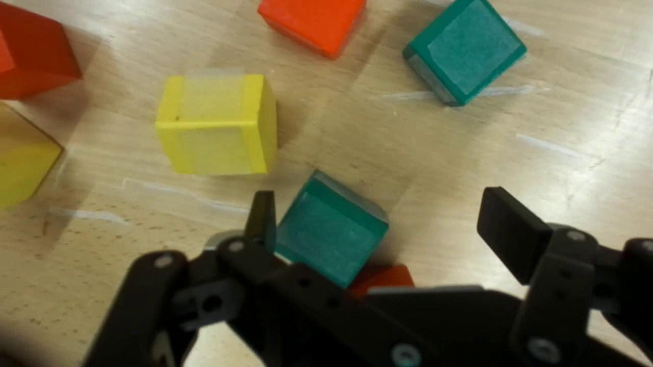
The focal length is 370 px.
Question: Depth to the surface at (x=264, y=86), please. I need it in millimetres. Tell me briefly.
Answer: The surface at (x=264, y=86) has a depth from the camera of 163 millimetres.

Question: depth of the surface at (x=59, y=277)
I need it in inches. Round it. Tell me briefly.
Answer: Looking through the camera, the surface at (x=59, y=277) is about 8 inches away.

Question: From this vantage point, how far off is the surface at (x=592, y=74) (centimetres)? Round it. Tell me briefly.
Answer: From the viewpoint of this photo, the surface at (x=592, y=74) is 18 centimetres away.

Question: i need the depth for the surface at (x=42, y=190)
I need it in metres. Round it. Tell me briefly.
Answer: From where the picture was taken, the surface at (x=42, y=190) is about 0.21 metres away.

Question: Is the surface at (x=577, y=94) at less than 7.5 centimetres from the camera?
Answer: No.

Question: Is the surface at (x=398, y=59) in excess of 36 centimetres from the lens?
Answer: No.

